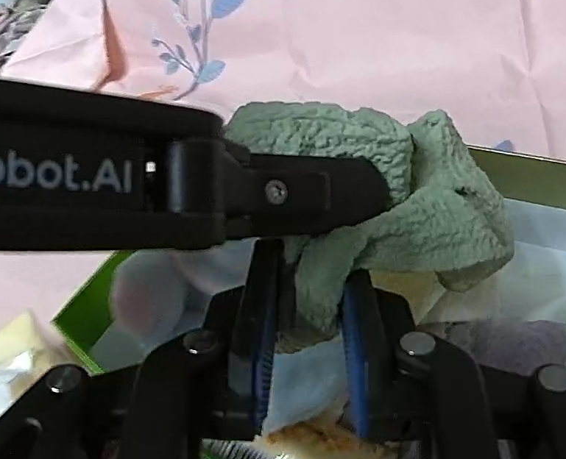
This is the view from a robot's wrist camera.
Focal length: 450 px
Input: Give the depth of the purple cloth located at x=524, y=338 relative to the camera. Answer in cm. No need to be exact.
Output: Somewhere near 18 cm.
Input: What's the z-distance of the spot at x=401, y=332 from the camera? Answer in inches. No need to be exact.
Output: It's roughly 3 in from the lens.
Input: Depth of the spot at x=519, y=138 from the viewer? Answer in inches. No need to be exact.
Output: I'd estimate 12 in.
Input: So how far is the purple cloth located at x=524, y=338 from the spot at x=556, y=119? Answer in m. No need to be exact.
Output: About 0.22 m, straight-line.
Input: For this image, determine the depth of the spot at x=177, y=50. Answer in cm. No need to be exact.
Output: 53 cm, roughly.
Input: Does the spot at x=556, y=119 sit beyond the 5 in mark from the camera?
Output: Yes
